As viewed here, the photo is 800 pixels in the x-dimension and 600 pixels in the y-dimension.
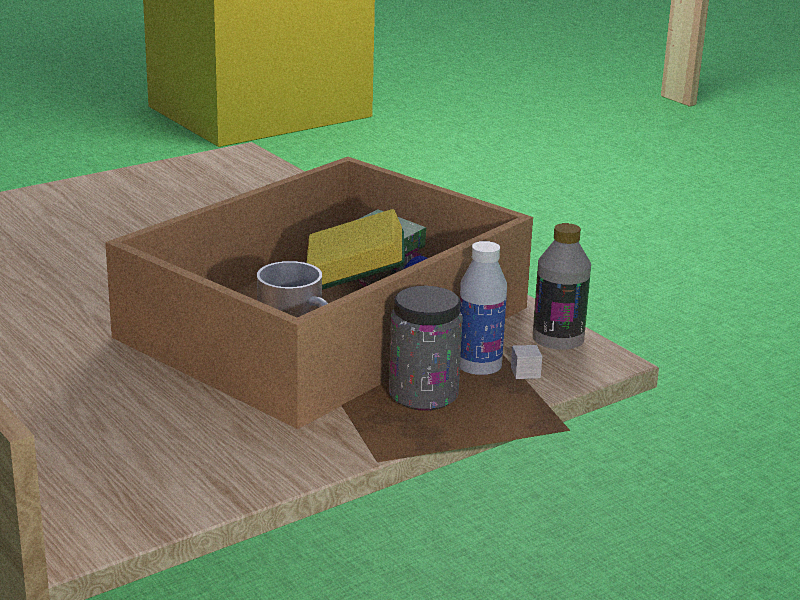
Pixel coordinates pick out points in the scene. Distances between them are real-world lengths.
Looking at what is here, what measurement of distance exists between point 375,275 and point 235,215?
18.4 cm

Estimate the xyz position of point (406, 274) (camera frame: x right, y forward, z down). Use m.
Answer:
(0.007, 1.528, -0.027)

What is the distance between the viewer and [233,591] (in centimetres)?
223.7

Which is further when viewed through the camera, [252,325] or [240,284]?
[240,284]

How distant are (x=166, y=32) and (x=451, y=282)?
2.831 meters

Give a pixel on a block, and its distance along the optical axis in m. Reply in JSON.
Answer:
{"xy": [526, 362], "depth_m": 1.562}

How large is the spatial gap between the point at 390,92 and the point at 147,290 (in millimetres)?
3170

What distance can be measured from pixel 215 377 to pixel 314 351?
0.143m

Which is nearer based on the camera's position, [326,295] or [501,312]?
[501,312]

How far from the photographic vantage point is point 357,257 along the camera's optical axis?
1.609 m

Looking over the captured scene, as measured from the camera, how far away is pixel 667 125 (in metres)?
4.417

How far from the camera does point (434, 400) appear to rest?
4.892 feet

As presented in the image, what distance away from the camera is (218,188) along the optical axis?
2075 mm

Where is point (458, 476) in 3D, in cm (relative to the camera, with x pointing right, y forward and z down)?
(10.6, 255.8, 31.8)

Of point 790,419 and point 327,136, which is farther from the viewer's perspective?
point 327,136

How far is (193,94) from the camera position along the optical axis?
13.662 ft

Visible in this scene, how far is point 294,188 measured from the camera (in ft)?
5.848

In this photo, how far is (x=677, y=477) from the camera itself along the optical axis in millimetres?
2576
